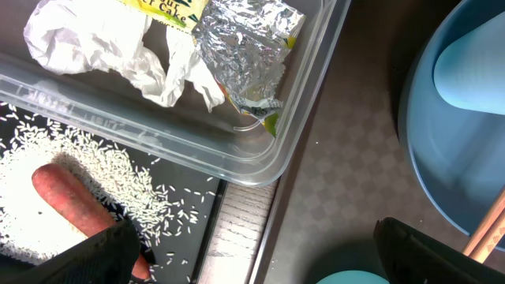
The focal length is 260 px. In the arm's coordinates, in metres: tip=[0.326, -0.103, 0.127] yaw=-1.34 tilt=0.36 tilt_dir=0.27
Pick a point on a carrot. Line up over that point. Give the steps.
Carrot: at (60, 188)
Where the gripper would land: (255, 165)
Error right in the image ≈ -0.163 m
Error up in the image ≈ -0.019 m
Image right, in the arm's axes = (cos(yaw), sin(yaw)) = (cos(-1.34), sin(-1.34)) = (0.229, -0.973)
Image up, in the arm's axes = (-sin(yaw), cos(yaw)) = (0.973, 0.229)
Move = error right × image right + error up × image up = -0.163 × (0.229, -0.973) + (-0.019) × (0.973, 0.229) = (-0.056, 0.154) m
Target = tip + move = (0.326, -0.103) + (-0.056, 0.154) = (0.270, 0.051) m
Distance to move = √((-0.056)² + 0.154²) = 0.164 m
Already lined up (within 0.02 m)? 0.164 ≥ 0.02, so no
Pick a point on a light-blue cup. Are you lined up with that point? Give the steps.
Light-blue cup: at (469, 74)
Where the gripper would land: (255, 165)
Error right in the image ≈ 0.138 m
Error up in the image ≈ 0.072 m
Image right, in the arm's axes = (cos(yaw), sin(yaw)) = (cos(-1.34), sin(-1.34)) = (0.229, -0.973)
Image up, in the arm's axes = (-sin(yaw), cos(yaw)) = (0.973, 0.229)
Move = error right × image right + error up × image up = 0.138 × (0.229, -0.973) + 0.072 × (0.973, 0.229) = (0.102, -0.118) m
Target = tip + move = (0.326, -0.103) + (0.102, -0.118) = (0.428, -0.221) m
Distance to move = √(0.102² + (-0.118)²) = 0.156 m
Lined up (within 0.02 m)? 0.156 ≥ 0.02, so no
